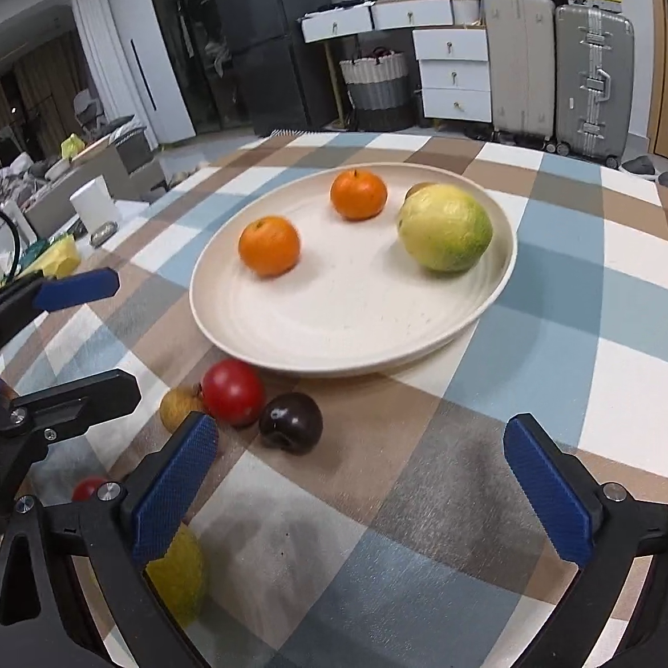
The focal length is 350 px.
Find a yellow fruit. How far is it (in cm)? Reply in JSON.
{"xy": [179, 577], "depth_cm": 9.3}
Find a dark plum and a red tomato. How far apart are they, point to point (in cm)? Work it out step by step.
Dark plum: pixel (291, 421), depth ~ 14.7 cm
Red tomato: pixel (232, 393), depth ~ 15.5 cm
Offset across the image ~ 3.2 cm
Depth offset = 15.5 - 14.7 = 0.8 cm
Distance = sqrt(offset across the image**2 + depth offset**2) = sqrt(3.2**2 + 0.8**2) = 3.3 cm
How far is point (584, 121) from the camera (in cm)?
123.3
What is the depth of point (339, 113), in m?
2.120
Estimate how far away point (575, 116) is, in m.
1.246
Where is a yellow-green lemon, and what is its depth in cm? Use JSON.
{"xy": [445, 227], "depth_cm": 18.7}
